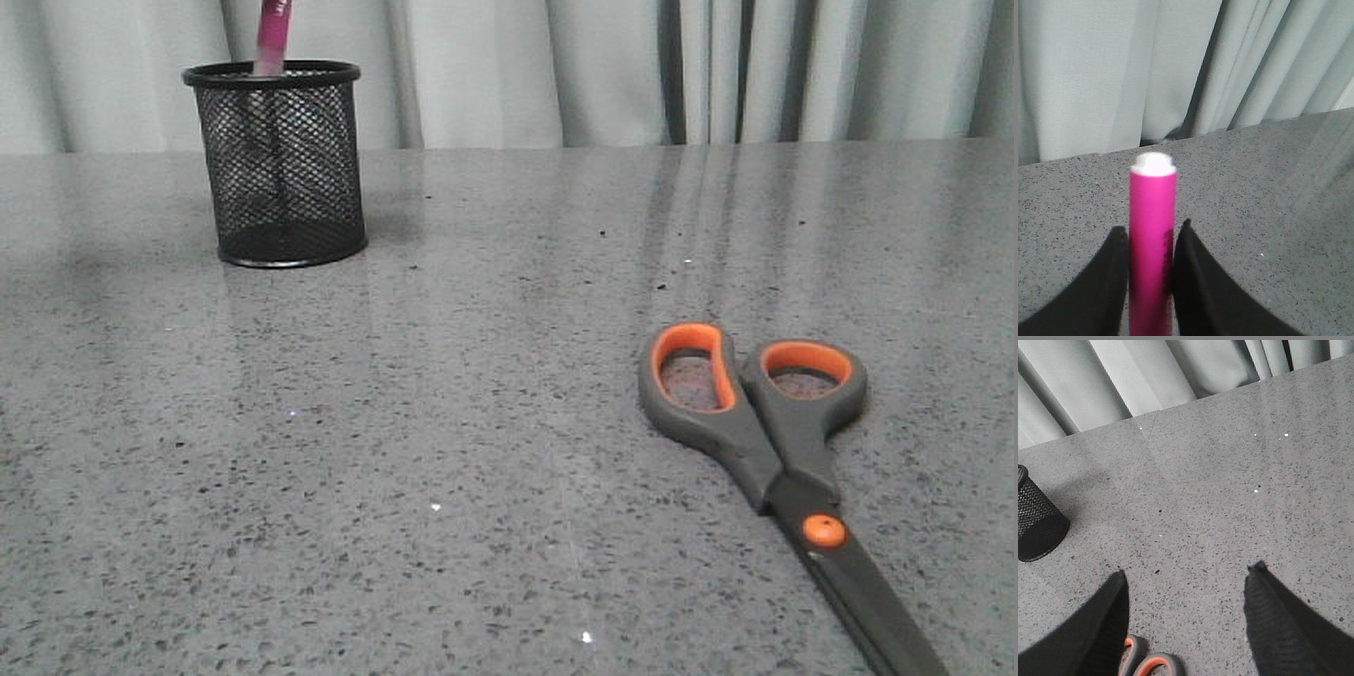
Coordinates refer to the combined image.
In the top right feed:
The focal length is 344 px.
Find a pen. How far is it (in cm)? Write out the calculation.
Pixel: (1152, 210)
Opposite edges: (1128, 243), (1172, 244)
Size in pixels = √((1172 − 1128)² + (244 − 243)²) = 44 px
Physical size ≈ 1.3 cm
Distance from the camera = focal length × physical size ÷ size in pixels = 344 × 1.3 ÷ 44 = 10.2 cm
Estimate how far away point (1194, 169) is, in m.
0.424
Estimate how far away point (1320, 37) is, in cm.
50.4
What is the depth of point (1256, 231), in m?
0.368
